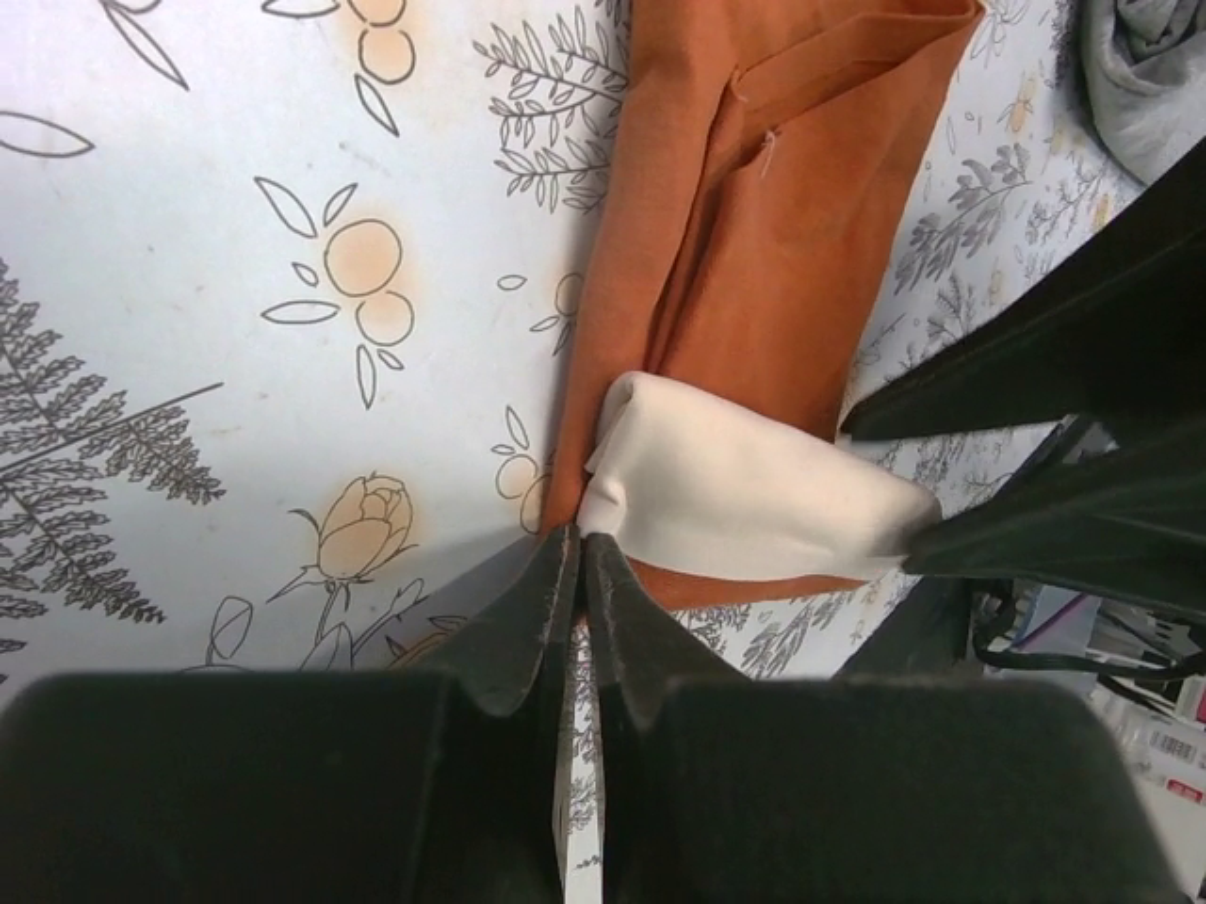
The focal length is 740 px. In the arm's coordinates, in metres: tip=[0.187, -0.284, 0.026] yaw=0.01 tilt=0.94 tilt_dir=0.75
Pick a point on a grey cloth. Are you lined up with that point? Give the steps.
Grey cloth: at (1140, 46)
Going straight down, the gripper lands at: (581, 548)
Offset right in the picture ~ 0.262 m
Offset up in the picture ~ 0.127 m
Picture right, in the arm's axes = (cos(yaw), sin(yaw)) = (cos(0.01), sin(0.01)) = (1.000, 0.010)
Picture up, in the arm's axes = (-sin(yaw), cos(yaw)) = (-0.010, 1.000)
Move = offset right * picture right + offset up * picture up = 0.262 * (1.000, 0.010) + 0.127 * (-0.010, 1.000) = (0.261, 0.130) m
New position = tip + move = (0.187, -0.284) + (0.261, 0.130) = (0.448, -0.154) m
Length of the move = sqrt(0.261**2 + 0.130**2) = 0.292 m
Lined up (within 0.02 m)? 0.292 >= 0.02, so no
